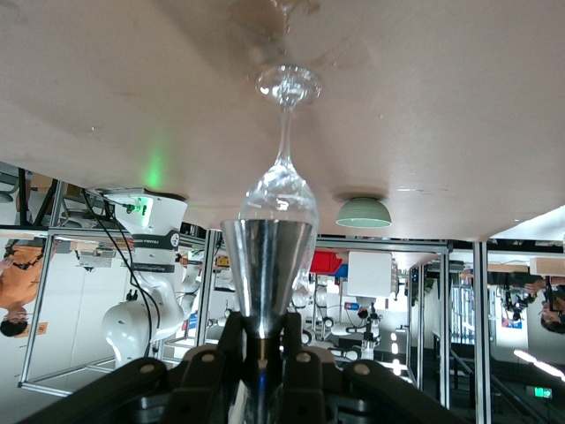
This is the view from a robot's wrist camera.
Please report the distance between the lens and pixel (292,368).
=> 11.2 centimeters.
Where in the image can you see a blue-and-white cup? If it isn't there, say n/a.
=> n/a
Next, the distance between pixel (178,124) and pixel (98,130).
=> 13.8 centimeters.
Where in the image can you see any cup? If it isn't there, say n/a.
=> (267,265)
